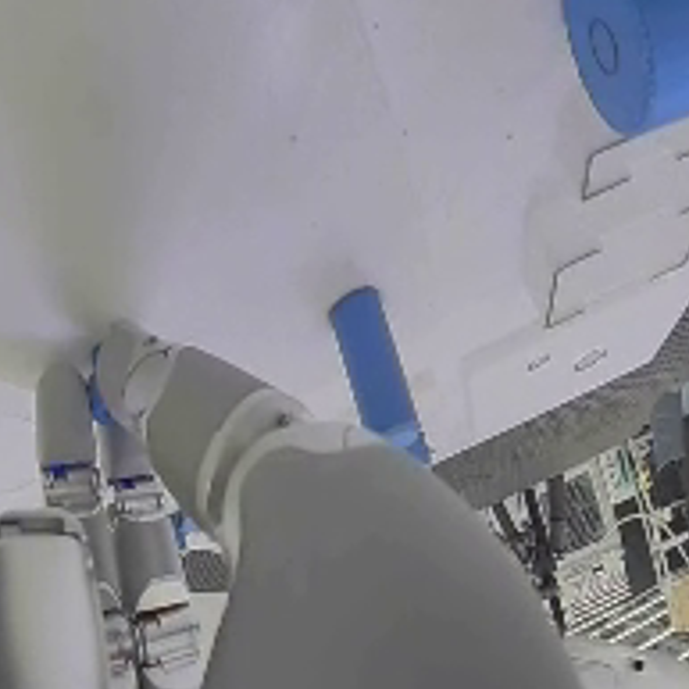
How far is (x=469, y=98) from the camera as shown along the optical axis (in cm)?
12.2

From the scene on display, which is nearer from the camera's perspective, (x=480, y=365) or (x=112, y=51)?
(x=112, y=51)

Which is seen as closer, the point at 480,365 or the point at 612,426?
the point at 480,365

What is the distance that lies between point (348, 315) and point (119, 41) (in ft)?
0.302

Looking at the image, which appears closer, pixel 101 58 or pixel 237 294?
pixel 101 58

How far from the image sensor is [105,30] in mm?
78

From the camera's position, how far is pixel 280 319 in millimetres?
164

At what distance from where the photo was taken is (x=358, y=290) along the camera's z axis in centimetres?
15.9

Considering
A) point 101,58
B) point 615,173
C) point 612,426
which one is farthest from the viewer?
point 612,426

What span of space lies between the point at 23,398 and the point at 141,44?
0.107 m

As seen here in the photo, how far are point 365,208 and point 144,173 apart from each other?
0.203 ft

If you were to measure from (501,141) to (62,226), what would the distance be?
0.116 meters

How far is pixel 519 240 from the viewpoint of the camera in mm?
175

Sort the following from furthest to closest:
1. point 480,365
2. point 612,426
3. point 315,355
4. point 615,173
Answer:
point 612,426 → point 480,365 → point 315,355 → point 615,173

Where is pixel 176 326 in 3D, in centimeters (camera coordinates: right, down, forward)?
(-5.2, -0.6, 14.7)

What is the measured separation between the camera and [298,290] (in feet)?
0.513

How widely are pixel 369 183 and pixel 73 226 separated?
76 mm

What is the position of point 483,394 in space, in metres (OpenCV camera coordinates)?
(0.081, 0.020, 0.278)

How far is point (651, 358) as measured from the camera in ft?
1.146

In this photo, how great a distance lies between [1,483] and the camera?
16.8cm

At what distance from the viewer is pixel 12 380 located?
5.10 inches

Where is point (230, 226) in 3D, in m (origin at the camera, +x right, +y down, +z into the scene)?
(-0.029, -0.026, 0.126)

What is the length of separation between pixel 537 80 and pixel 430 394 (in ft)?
0.487
